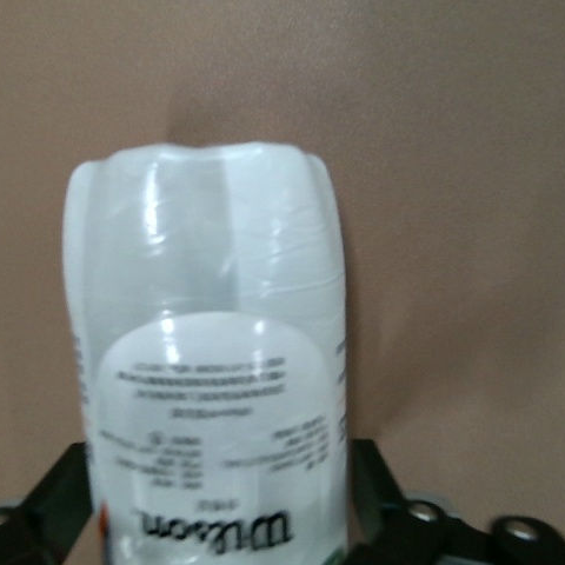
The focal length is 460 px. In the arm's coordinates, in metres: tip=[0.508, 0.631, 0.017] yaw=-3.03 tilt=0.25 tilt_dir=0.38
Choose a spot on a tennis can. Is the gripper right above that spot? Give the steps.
Tennis can: pixel (210, 354)
Spot straight below the gripper: (223, 450)
Gap right in the picture: about 0.011 m (measured in the arm's xy plane; from this camera angle, the point appears left of the landing spot)
Gap up in the picture: about 0.051 m
Picture right, in the arm's axes = (cos(yaw), sin(yaw)) = (cos(-3.03), sin(-3.03)) = (-0.994, -0.111)
Picture up, in the arm's axes = (-sin(yaw), cos(yaw)) = (0.111, -0.994)
Move = gap right * picture right + gap up * picture up = 0.011 * (-0.994, -0.111) + 0.051 * (0.111, -0.994) = (-0.005, -0.052) m
Target = tip + move = (0.508, 0.631) + (-0.005, -0.052) = (0.503, 0.579) m
Length of the move = sqrt((-0.005)^2 + (-0.052)^2) = 0.052 m
Lined up (within 0.02 m)? 0.052 >= 0.02, so no
